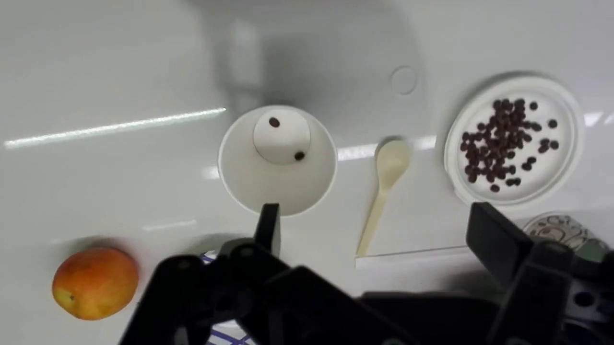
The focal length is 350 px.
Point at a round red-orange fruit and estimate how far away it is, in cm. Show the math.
Location: (96, 283)
Opposite edges: (95, 247), (95, 320)
Size in pixels = 320 - 247 = 73 px
Real size ~ 7.4 cm
Depth = focal length * real size / size in pixels = 350 * 7.4 / 73 = 35.5 cm
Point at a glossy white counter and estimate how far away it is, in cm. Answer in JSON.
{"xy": [158, 187], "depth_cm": 38.2}
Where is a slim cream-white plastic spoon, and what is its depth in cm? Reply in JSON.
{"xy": [385, 185], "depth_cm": 38.9}
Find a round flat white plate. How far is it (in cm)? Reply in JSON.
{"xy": [557, 167], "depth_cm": 39.0}
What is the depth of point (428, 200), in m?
0.396
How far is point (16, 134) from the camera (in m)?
0.358
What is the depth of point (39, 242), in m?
0.397
